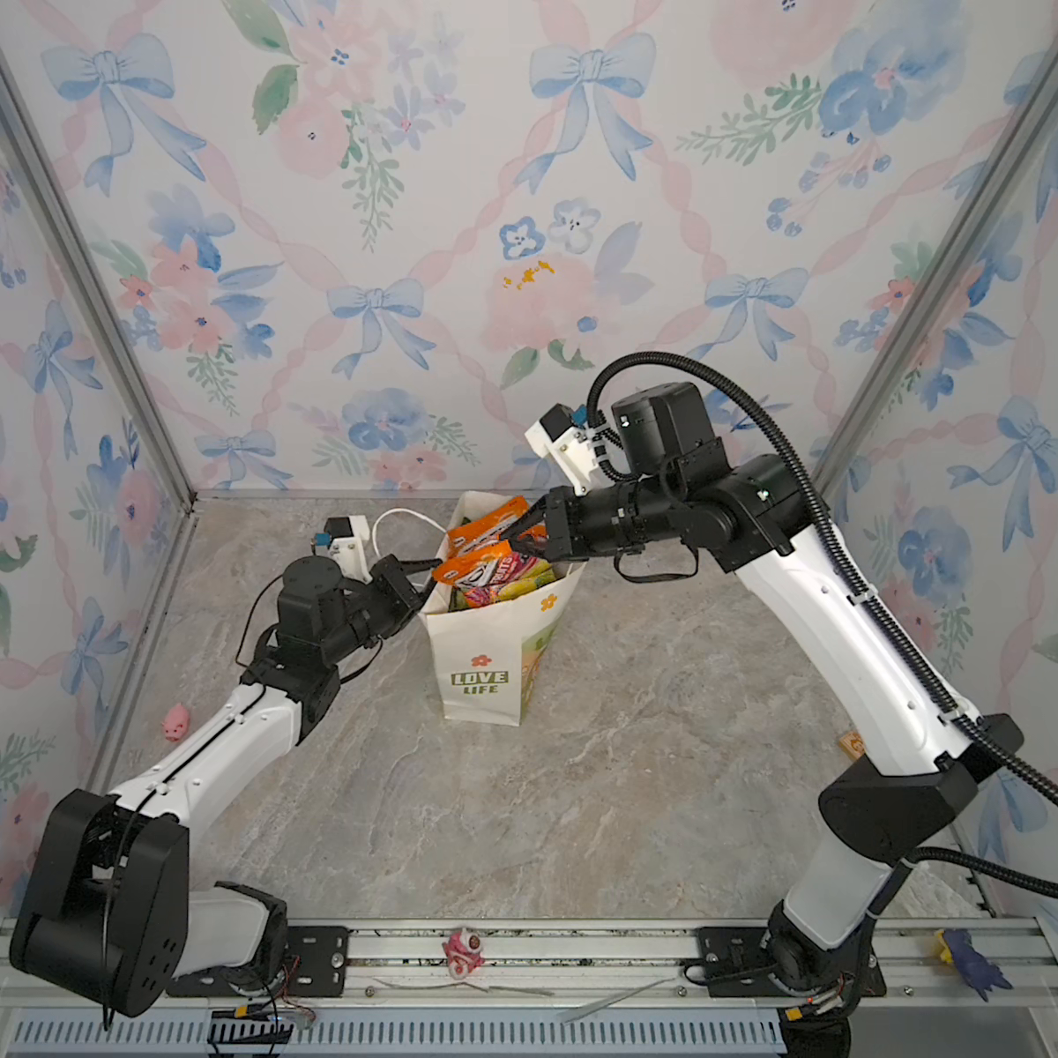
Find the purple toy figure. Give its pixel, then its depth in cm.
(957, 949), 74.8 cm
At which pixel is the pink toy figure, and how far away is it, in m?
(462, 949), 0.720 m
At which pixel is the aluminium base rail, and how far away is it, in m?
(547, 989), 0.740 m
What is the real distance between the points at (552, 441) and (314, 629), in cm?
28.9
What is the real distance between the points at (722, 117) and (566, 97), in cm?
19.4
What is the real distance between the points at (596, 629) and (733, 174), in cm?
65.3
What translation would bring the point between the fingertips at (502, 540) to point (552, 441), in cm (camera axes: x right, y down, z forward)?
4.3, -9.1, -5.5
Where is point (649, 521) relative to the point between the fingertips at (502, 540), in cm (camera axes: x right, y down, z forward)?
11.6, -1.2, -11.7
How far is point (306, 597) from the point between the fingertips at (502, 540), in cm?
20.3
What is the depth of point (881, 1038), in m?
0.727
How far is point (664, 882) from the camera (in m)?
0.816
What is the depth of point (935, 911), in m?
0.795
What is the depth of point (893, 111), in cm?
79.1
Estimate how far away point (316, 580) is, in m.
0.638
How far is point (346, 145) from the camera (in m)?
0.826
